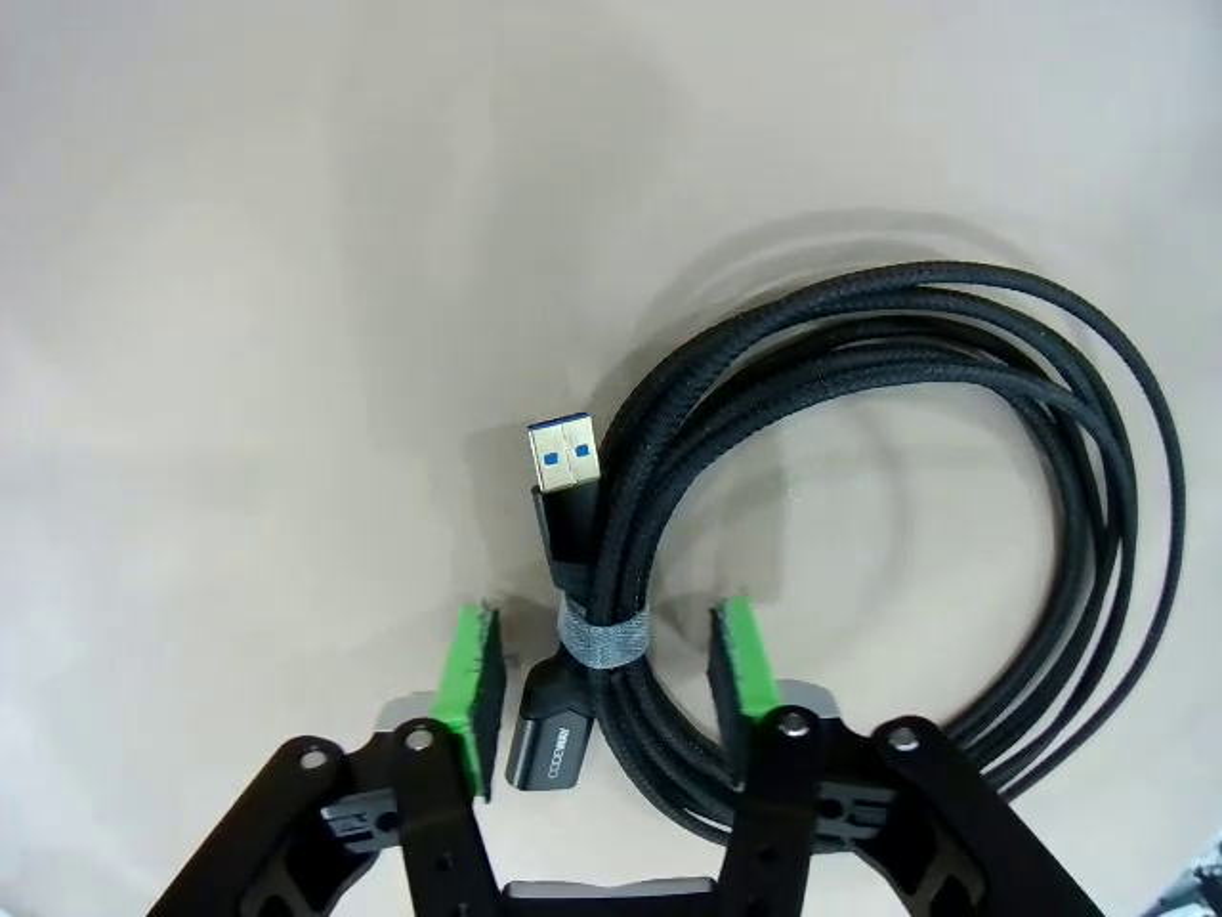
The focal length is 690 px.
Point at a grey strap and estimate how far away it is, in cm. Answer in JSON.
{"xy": [604, 642], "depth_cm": 13.4}
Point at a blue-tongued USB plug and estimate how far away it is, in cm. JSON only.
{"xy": [554, 457], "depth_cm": 12.5}
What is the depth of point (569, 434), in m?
0.125
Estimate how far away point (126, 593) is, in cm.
15.1
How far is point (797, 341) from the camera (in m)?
0.131
